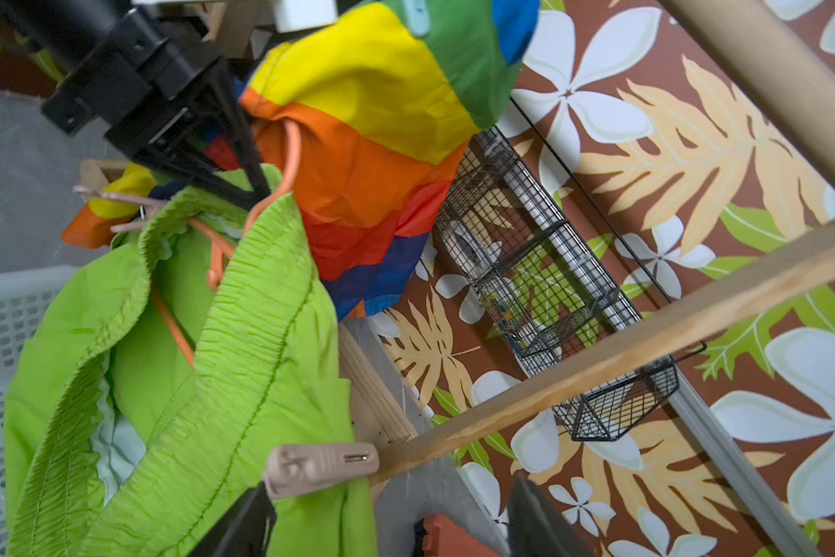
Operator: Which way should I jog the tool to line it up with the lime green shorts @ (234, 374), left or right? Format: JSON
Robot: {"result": "left"}
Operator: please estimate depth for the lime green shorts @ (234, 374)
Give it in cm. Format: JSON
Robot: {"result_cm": 19.5}
